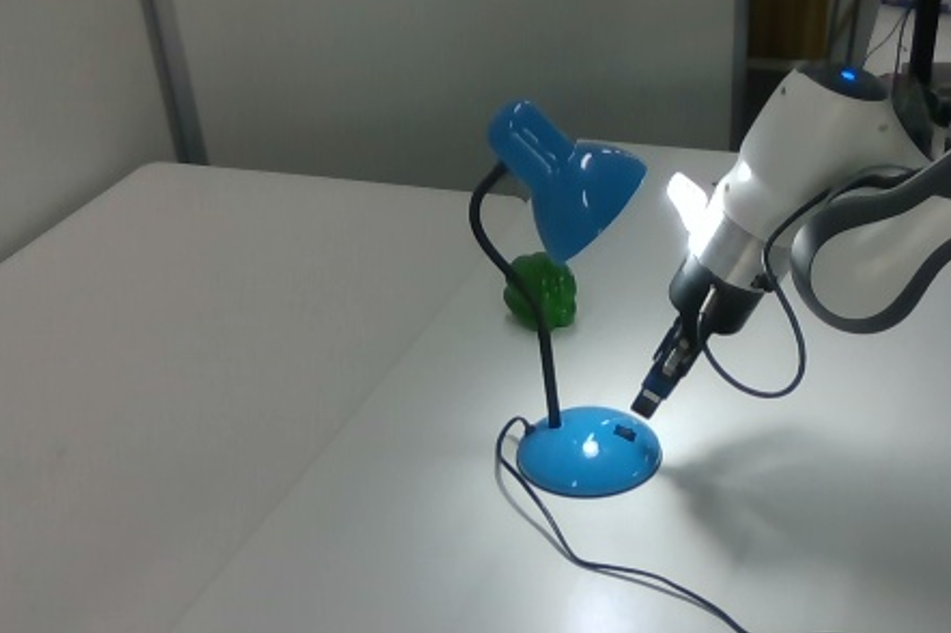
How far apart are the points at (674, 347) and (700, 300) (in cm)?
5.1
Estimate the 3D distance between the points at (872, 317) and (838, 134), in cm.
14.5
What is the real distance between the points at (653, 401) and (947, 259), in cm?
34.1
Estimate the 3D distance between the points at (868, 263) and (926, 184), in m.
0.066
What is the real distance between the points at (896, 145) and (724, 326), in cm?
20.5
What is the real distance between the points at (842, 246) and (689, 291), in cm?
19.2
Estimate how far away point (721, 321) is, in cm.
110.3
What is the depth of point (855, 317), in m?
0.952
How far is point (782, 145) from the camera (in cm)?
99.4
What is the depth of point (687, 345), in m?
1.122
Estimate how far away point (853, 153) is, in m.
0.995
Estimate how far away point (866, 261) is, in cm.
92.6
